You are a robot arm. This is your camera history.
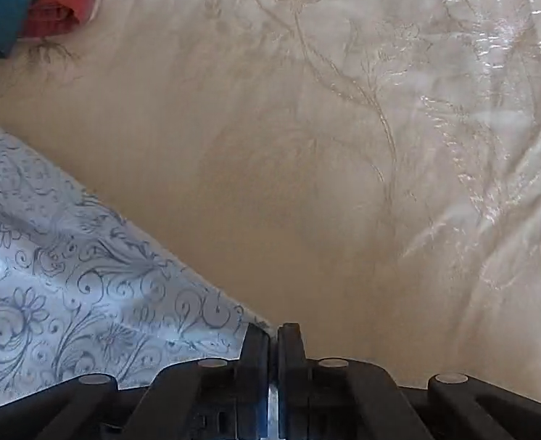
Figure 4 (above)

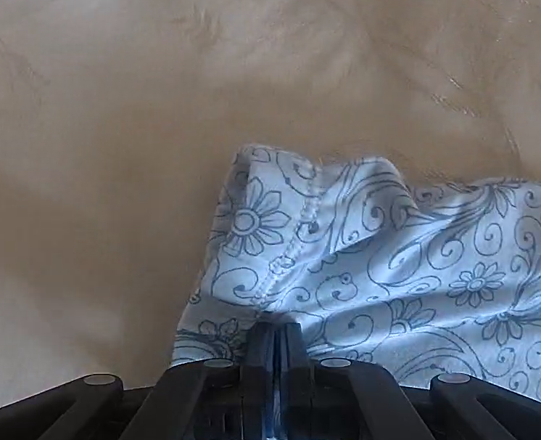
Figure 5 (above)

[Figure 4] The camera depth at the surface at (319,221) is 0.257 m.
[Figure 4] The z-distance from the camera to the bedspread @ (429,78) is 0.283 m.
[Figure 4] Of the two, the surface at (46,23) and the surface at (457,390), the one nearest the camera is the surface at (457,390).
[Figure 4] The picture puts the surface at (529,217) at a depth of 0.269 m.
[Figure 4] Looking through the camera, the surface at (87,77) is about 0.268 m away.
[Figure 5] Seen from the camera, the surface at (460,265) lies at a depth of 0.135 m.
